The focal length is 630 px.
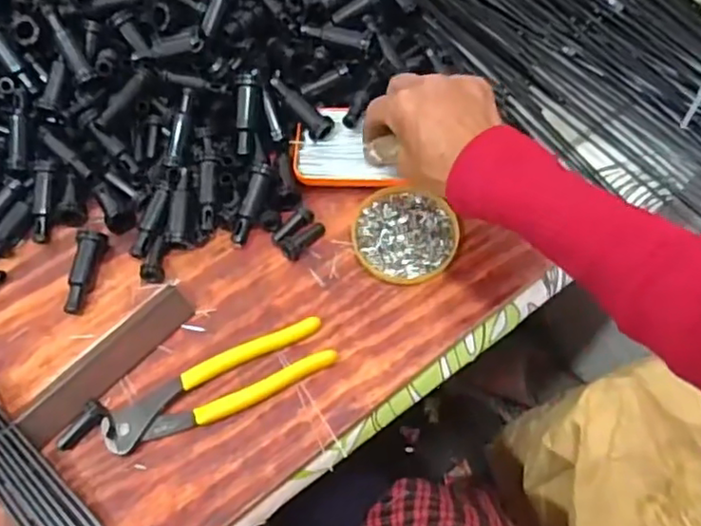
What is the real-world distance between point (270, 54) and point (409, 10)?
0.139 m

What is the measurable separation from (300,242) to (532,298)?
193 millimetres

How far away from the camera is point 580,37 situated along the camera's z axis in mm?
581

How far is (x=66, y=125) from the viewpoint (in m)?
0.528

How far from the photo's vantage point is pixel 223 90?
0.530 metres

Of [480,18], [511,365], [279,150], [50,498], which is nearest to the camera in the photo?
[50,498]

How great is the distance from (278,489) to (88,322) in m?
0.195

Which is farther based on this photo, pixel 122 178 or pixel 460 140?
pixel 122 178

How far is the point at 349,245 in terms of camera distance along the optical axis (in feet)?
1.659

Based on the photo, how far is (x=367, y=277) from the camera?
0.494m

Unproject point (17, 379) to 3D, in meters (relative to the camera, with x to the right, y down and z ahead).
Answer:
(-0.249, 0.087, 0.469)

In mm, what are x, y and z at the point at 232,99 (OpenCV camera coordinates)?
(-100, -139, 530)

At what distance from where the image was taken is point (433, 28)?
24.12 inches

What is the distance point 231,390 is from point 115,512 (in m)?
0.108

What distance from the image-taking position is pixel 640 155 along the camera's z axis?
1.811 feet

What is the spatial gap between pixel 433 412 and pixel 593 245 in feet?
2.788

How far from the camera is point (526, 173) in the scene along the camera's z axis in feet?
1.325

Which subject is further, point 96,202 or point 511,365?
point 511,365

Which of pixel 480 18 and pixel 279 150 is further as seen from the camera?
pixel 480 18

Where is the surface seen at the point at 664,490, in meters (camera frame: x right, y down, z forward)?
(0.341, 0.247, 0.681)

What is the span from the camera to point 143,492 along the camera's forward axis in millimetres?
425

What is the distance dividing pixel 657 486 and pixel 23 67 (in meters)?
0.754

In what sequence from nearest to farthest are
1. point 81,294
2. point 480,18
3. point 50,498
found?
1. point 50,498
2. point 81,294
3. point 480,18
